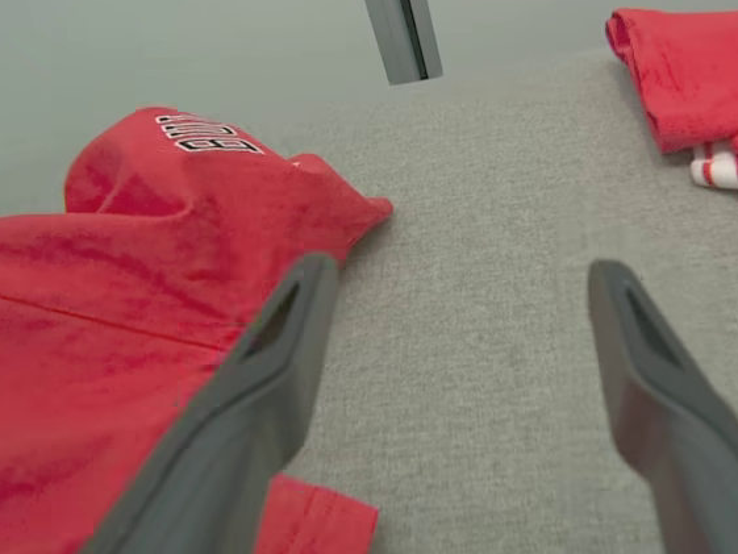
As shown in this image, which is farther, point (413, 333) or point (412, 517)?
point (413, 333)

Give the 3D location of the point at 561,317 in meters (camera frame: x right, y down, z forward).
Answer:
(0.065, 0.014, 0.214)

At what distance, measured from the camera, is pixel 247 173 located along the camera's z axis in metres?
0.23

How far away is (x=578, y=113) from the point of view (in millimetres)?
321

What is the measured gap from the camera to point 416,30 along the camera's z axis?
0.70 m

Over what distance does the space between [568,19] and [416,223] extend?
0.49 metres

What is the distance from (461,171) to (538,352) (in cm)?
12.4

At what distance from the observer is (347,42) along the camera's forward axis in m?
0.72

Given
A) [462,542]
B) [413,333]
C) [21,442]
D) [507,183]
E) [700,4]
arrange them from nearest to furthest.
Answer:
[462,542] < [21,442] < [413,333] < [507,183] < [700,4]

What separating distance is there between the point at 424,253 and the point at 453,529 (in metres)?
0.12

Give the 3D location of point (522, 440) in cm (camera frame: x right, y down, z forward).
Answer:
(4.4, 4.7, 18.5)

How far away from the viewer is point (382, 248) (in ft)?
0.89

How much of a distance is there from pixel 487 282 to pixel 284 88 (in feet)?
1.94

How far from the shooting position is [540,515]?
0.553 feet

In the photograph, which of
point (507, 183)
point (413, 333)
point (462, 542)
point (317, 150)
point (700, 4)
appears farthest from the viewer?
point (700, 4)

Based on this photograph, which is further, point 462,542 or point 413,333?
point 413,333

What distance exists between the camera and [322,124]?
1.322ft

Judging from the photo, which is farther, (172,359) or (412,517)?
(172,359)

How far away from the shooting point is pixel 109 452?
186mm

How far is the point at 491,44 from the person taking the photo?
2.264 feet

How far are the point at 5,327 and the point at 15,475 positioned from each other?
2.12 inches

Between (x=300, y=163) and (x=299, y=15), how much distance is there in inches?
20.46

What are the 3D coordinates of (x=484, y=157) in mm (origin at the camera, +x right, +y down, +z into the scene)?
(56, -59, 309)
